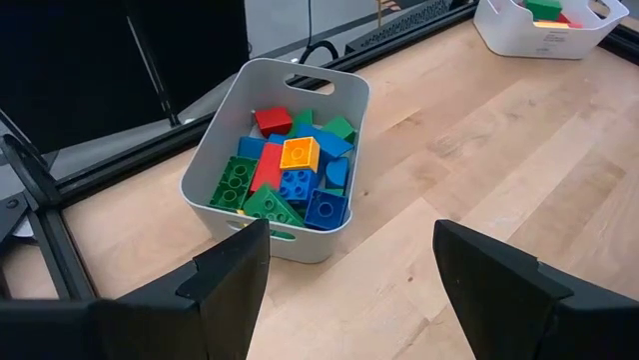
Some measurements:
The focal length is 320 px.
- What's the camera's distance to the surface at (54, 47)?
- Estimated at 111.1 centimeters.
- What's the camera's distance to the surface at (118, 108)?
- Estimated at 137.0 centimeters.
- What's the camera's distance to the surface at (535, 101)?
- Estimated at 48.5 centimeters.
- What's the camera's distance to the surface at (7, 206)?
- Estimated at 29.0 centimeters.
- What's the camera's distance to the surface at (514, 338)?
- Estimated at 6.9 centimeters.
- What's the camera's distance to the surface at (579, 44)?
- Estimated at 53.3 centimeters.
